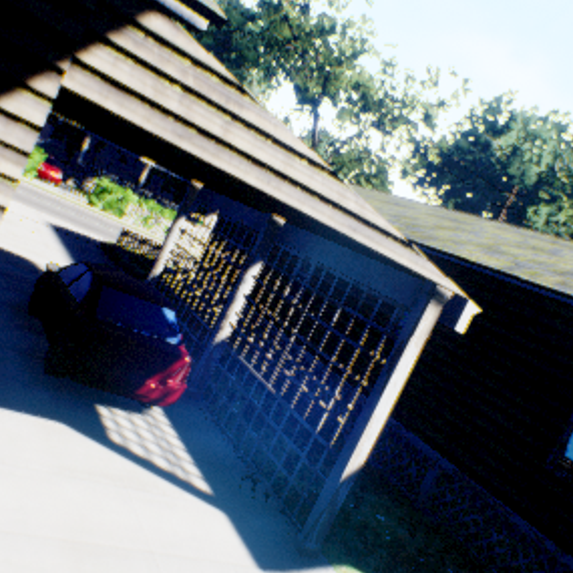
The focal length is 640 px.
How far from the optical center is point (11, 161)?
5.18 meters

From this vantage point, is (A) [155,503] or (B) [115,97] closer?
(B) [115,97]

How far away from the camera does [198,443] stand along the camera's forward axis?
32.4 feet

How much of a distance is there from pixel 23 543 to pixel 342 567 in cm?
401

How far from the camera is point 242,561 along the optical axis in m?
6.96

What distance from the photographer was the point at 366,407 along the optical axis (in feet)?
25.4

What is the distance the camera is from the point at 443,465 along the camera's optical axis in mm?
11383

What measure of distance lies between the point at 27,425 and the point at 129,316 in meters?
2.49

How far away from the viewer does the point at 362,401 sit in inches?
545

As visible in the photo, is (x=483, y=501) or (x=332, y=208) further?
(x=483, y=501)

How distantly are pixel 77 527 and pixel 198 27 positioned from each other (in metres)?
4.69

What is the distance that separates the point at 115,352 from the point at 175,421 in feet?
5.76

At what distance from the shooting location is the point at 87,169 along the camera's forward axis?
186 feet

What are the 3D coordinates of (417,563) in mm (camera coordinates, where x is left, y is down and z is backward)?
(-1899, 4036, -9028)

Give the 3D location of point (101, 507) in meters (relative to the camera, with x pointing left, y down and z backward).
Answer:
(1.95, 2.36, -6.78)

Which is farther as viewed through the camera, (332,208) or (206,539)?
(206,539)

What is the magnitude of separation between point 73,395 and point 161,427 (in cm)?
138

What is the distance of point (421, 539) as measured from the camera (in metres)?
10.1

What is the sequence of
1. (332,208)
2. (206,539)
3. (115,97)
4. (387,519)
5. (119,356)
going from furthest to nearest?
(387,519) → (119,356) → (206,539) → (332,208) → (115,97)

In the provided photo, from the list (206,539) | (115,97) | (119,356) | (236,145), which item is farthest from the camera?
(119,356)

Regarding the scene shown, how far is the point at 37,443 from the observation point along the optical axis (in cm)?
755

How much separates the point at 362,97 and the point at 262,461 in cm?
4147

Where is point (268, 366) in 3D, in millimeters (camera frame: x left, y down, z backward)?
(485, 2286, -17902)
